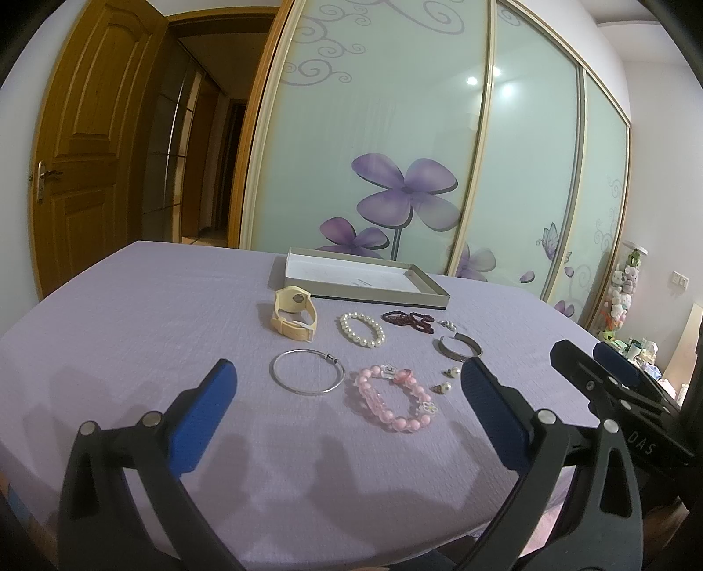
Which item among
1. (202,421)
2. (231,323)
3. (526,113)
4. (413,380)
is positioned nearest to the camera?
(202,421)

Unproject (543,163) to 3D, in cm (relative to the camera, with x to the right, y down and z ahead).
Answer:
(98.1, -62.8, 100.5)

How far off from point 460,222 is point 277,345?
0.963 meters

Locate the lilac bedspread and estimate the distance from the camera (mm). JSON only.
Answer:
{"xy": [132, 316], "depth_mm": 261}

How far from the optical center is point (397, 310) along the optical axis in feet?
1.417

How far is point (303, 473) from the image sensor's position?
0.507ft

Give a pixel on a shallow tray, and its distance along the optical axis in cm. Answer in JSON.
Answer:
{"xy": [365, 294], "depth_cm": 44.1}

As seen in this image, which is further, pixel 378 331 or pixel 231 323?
pixel 378 331

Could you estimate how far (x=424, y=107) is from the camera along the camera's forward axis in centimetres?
81.6

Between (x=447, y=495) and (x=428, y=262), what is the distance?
98.9 cm

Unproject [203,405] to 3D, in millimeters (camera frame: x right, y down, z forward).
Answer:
(-50, 41, 76)

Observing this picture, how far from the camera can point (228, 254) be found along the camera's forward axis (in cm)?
54.1

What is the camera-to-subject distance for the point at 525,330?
46.6 cm

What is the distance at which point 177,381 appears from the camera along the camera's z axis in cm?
20.0

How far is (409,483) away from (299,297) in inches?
10.27

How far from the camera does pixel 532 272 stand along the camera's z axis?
1262mm

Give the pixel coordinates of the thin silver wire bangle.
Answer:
[306,371]

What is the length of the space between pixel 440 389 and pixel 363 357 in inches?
3.75

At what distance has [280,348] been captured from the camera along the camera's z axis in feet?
0.942
